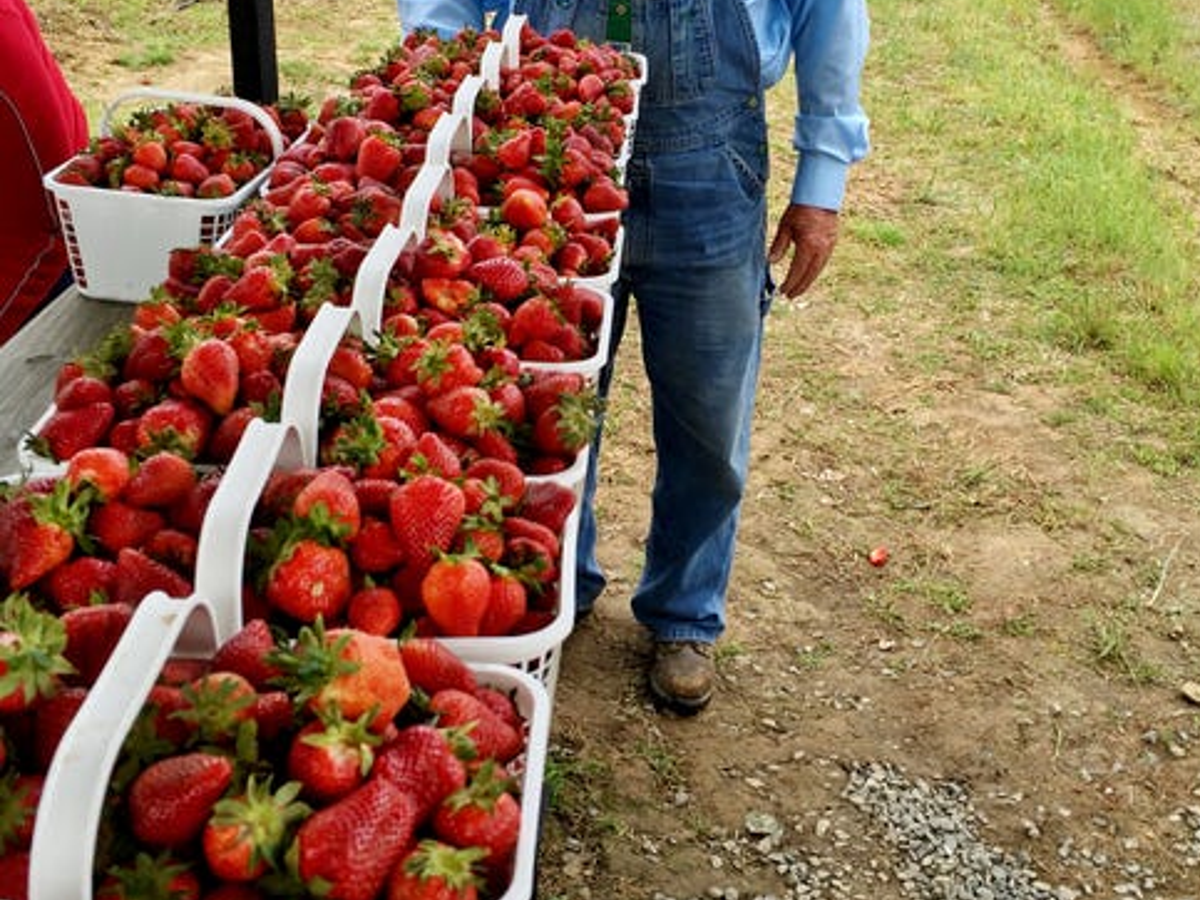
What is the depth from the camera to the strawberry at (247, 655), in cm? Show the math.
Edge pixels: (257, 619), (257, 689)
Real size across the line of sight: about 6.5 cm
Apparent size = 689 - 619 = 70 px
Focal length: about 1440 px
Depth = focal length * real size / apparent size = 1440 * 6.5 / 70 = 133.7 cm
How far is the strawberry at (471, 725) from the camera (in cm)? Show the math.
Edge pixels: (434, 723), (520, 723)
Real size across the line of sight: about 8.2 cm
Apparent size = 520 - 434 = 86 px
Depth = focal length * real size / apparent size = 1440 * 8.2 / 86 = 137.3 cm
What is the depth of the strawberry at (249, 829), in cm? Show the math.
Edge pixels: (289, 782), (223, 881)
Real size across the line of sight: about 9.7 cm
Apparent size = sqrt((289 - 223)^2 + (881 - 782)^2) = 119 px
Depth = focal length * real size / apparent size = 1440 * 9.7 / 119 = 117.4 cm
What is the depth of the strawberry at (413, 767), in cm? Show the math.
Edge pixels: (392, 738), (450, 795)
Real size across the line of sight: about 7.1 cm
Apparent size = sqrt((450 - 392)^2 + (795 - 738)^2) = 81 px
Depth = focal length * real size / apparent size = 1440 * 7.1 / 81 = 126.2 cm
